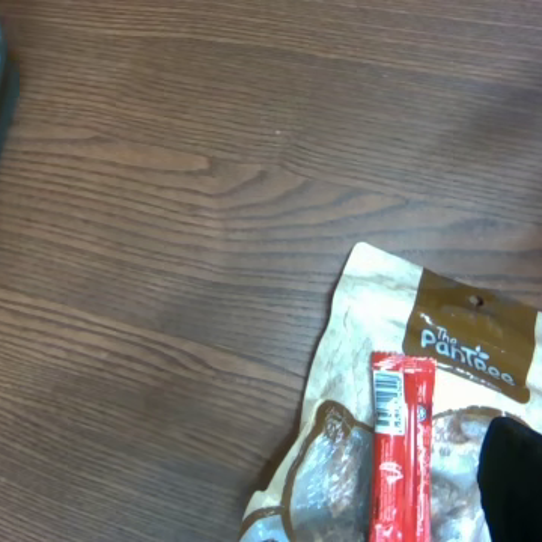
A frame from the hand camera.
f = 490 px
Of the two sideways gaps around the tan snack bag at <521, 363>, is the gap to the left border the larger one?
Yes.
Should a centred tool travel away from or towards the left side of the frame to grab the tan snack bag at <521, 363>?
Away from.
